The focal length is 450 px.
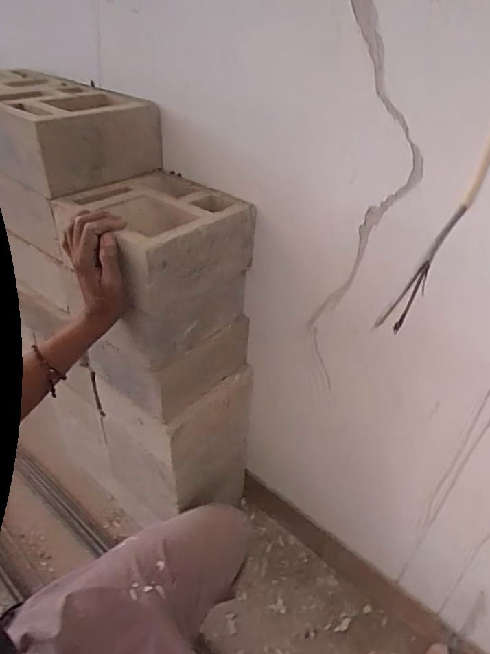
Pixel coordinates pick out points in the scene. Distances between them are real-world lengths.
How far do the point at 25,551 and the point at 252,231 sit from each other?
792mm

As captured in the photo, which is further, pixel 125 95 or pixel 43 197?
pixel 125 95

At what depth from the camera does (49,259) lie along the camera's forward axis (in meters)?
0.690

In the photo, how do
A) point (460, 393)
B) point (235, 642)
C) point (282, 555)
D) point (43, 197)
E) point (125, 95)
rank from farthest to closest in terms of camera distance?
1. point (282, 555)
2. point (235, 642)
3. point (125, 95)
4. point (43, 197)
5. point (460, 393)

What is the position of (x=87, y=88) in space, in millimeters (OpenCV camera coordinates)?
(-255, -385, 721)

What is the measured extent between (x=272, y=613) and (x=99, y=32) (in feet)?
3.455

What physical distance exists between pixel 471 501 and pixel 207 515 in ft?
1.350

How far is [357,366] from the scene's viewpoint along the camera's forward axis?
25.70 inches

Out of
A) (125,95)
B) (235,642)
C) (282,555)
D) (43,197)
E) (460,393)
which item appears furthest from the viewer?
(282,555)

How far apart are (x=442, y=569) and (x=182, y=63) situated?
2.823 feet

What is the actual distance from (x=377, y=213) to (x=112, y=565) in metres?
0.599

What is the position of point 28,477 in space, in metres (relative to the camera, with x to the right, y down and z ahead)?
(-0.496, 0.343, 1.020)

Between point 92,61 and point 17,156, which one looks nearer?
point 17,156

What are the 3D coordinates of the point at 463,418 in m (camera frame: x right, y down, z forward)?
(0.277, 0.115, 0.565)

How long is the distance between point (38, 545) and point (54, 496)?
0.109 metres

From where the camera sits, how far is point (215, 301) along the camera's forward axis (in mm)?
674

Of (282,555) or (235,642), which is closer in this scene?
(235,642)

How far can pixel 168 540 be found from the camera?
0.683 meters

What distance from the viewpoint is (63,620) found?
56.0 centimetres

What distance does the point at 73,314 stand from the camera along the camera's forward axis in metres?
0.721

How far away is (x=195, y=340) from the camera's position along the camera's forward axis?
0.673 m

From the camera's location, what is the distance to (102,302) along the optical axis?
56.4 cm

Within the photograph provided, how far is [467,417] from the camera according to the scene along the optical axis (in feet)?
1.840
